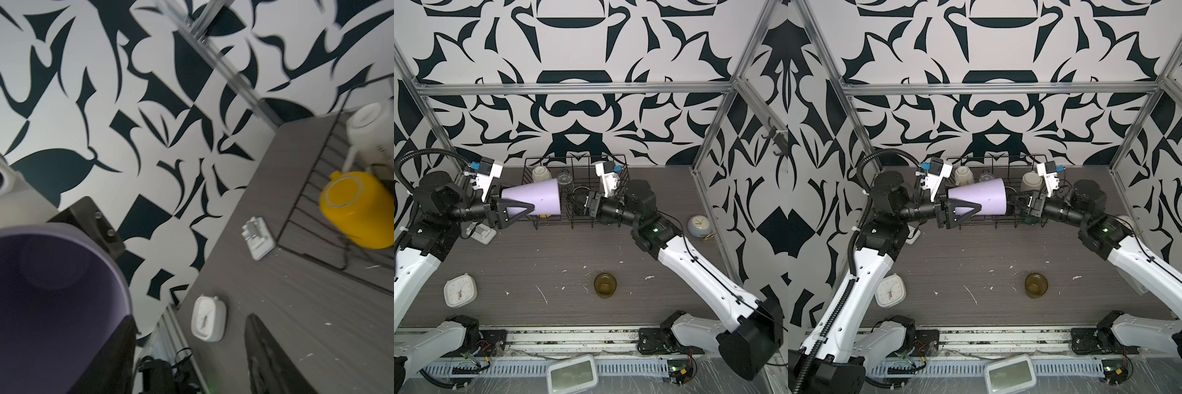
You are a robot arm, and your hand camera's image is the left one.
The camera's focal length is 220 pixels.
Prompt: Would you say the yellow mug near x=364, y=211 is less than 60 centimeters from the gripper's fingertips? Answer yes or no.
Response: Yes

